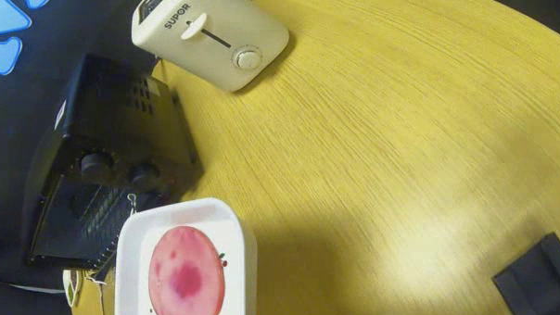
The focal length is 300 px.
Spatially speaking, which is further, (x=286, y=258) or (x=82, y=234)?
(x=82, y=234)

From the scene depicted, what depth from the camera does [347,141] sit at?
0.274 meters

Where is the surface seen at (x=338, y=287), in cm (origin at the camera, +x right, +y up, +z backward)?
(4.9, -11.7, -21.4)

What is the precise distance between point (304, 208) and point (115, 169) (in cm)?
22.0

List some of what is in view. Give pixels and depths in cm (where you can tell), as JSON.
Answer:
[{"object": "cream pop-up toaster", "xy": [210, 29], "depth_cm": 29.2}, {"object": "white square plastic tray", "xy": [182, 288]}, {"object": "black metal toaster oven", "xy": [110, 158], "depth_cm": 29.8}]

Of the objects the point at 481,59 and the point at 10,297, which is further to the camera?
the point at 10,297

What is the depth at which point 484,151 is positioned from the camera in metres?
0.188

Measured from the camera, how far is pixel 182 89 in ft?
1.764

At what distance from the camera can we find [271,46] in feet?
1.141

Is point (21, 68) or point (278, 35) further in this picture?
point (21, 68)

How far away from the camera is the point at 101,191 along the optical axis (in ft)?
1.101

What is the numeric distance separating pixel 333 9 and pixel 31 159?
2.765 ft

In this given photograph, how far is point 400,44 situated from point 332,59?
0.290 ft

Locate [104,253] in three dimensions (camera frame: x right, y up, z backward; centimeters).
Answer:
(-30.6, -18.1, -42.8)

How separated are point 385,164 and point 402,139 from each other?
0.030 m

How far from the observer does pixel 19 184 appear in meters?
0.640

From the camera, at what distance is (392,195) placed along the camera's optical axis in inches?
8.75

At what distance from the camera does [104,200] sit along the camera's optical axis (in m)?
0.351
